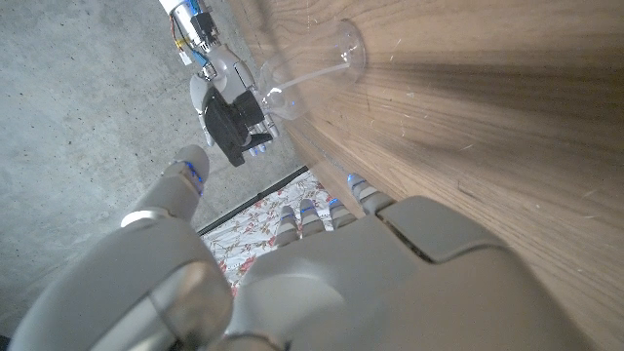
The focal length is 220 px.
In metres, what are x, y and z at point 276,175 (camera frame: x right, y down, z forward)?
(-0.160, -0.027, 1.137)

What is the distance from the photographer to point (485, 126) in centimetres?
15.2

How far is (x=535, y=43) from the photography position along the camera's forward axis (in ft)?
0.353

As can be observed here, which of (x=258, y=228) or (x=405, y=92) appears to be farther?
(x=258, y=228)

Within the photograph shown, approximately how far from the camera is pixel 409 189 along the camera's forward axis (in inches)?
11.29

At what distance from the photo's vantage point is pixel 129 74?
2.488 feet

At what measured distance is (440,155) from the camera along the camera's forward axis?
205 millimetres

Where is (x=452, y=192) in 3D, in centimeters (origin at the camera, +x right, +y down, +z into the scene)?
(14.3, 1.1, 21.4)

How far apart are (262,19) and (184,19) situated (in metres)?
0.182

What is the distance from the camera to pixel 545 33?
10.3 cm

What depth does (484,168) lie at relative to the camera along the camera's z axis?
169mm

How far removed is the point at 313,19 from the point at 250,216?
2.723 ft

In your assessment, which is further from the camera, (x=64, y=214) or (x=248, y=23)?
(x=64, y=214)

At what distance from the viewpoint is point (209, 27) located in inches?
15.32

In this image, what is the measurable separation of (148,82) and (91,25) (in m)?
0.186

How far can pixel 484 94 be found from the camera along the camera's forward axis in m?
0.142

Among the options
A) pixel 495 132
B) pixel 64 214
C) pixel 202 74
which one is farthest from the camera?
pixel 64 214

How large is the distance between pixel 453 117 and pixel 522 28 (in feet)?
0.219

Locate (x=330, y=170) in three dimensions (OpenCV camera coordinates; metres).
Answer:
(0.067, -0.028, 0.639)

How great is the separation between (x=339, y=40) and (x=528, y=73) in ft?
0.528

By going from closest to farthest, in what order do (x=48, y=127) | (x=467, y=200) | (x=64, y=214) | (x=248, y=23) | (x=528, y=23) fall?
(x=528, y=23) < (x=467, y=200) < (x=248, y=23) < (x=48, y=127) < (x=64, y=214)

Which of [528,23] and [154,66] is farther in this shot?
[154,66]

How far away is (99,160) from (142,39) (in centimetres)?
44.7
